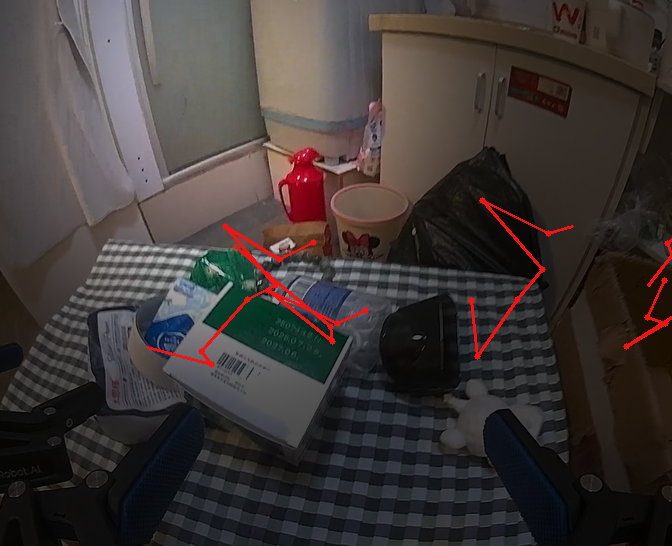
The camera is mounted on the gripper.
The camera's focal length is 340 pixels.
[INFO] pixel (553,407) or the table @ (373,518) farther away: pixel (553,407)
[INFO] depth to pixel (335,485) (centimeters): 19.5
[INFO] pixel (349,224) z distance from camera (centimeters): 97.2
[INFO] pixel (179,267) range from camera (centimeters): 37.4
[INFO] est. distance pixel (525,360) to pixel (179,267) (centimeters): 38.0
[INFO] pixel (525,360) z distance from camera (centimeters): 25.1
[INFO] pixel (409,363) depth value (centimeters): 22.9
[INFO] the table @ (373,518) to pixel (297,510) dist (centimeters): 5.1
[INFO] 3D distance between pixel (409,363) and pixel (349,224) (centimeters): 77.1
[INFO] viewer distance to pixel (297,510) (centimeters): 18.2
